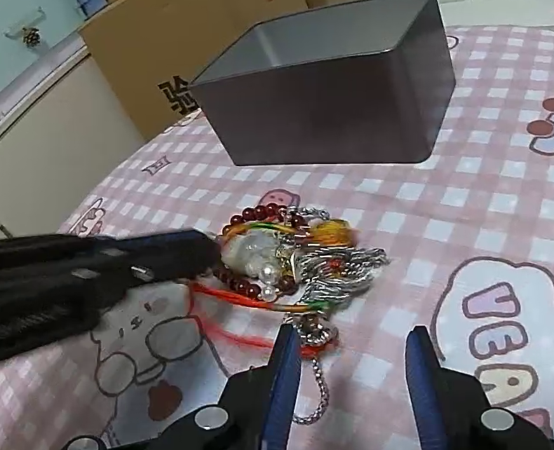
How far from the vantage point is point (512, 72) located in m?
0.246

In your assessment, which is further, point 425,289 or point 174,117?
point 174,117

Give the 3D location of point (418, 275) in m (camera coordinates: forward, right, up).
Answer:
(0.173, 0.059, -0.021)

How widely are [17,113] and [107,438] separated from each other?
92.8cm

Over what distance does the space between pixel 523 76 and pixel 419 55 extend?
0.310 feet

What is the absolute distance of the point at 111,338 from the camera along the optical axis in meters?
0.231

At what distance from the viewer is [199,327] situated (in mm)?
207

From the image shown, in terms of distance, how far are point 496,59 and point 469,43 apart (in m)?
0.034

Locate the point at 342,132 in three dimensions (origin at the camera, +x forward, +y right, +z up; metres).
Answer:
(0.232, 0.035, 0.051)

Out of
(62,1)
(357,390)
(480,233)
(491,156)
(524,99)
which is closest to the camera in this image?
(357,390)

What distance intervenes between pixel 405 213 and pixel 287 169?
0.093 meters

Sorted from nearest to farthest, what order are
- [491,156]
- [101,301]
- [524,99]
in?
[101,301], [491,156], [524,99]

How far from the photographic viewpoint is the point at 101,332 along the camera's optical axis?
0.239m

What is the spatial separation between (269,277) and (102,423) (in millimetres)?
114

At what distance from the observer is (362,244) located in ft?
0.655

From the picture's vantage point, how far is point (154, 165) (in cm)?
36.1

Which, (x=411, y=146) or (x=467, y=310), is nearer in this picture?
(x=467, y=310)

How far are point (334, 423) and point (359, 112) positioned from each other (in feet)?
0.493

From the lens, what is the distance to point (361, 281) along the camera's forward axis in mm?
179

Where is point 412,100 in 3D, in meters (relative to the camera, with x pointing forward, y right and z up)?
(0.201, 0.065, 0.062)

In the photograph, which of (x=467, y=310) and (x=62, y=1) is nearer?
(x=467, y=310)

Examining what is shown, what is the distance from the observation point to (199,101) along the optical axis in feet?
0.874

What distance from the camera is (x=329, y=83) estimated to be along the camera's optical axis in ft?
0.691
